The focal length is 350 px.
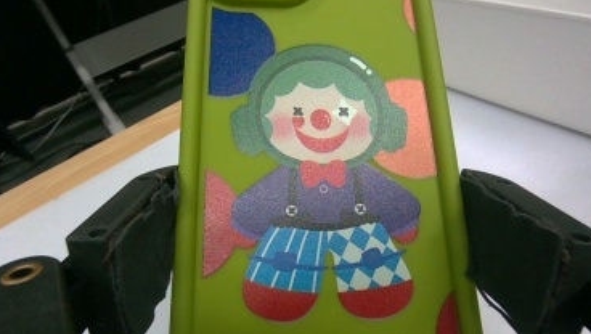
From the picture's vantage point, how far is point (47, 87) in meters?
1.810

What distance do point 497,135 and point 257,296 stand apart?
30.6 centimetres

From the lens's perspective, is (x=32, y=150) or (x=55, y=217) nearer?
(x=55, y=217)

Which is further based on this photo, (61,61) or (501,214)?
(61,61)

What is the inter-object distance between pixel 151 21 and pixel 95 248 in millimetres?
1716

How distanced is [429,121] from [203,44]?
0.063 m

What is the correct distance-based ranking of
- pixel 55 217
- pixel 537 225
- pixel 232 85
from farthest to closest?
pixel 55 217 > pixel 232 85 > pixel 537 225

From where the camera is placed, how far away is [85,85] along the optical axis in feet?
4.831

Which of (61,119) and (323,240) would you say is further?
(61,119)

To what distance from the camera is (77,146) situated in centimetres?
156.9

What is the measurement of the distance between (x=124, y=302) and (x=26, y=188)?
42.7cm

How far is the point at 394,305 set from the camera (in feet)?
0.261

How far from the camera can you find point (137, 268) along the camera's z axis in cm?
6.8

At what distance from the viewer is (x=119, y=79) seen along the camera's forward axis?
200.6 cm

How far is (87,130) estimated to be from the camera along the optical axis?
65.25 inches

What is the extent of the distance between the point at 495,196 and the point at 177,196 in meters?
0.072

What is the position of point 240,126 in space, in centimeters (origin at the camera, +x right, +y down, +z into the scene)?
(-1.4, -1.0, 8.8)

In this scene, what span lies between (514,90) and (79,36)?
1.631m

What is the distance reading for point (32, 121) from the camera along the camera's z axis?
179.6 centimetres

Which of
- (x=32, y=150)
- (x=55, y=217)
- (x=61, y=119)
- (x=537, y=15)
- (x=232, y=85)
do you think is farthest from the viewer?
(x=61, y=119)

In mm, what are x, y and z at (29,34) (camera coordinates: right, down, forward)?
(-1283, -640, 1653)

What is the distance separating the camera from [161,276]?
0.257ft

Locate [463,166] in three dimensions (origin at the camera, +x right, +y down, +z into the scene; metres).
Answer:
(0.139, -0.001, 0.293)
